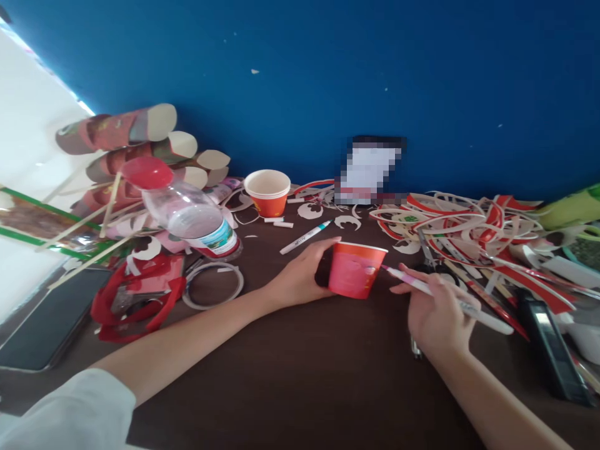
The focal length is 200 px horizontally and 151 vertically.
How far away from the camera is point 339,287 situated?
261 mm

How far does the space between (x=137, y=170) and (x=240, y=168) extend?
0.269 m

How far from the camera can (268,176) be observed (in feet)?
1.074

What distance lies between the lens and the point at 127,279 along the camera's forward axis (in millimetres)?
285

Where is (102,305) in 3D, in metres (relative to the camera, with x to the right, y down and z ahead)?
(-0.266, 0.144, 0.251)

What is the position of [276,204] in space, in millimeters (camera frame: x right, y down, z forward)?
(-43, -48, 356)

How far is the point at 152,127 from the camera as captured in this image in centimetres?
23.7

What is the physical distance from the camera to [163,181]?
6.04 inches

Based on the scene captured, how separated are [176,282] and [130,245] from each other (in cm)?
16.2

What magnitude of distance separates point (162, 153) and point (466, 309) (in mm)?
437

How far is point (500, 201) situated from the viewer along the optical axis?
0.353 meters

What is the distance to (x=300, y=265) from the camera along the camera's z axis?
0.873 feet

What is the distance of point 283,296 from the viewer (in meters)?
0.251

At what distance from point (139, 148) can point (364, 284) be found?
430 mm

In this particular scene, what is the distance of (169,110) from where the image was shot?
26.2 centimetres

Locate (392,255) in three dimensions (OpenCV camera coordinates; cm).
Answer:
(15.4, 6.7, 34.7)

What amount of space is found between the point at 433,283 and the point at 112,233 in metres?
0.458
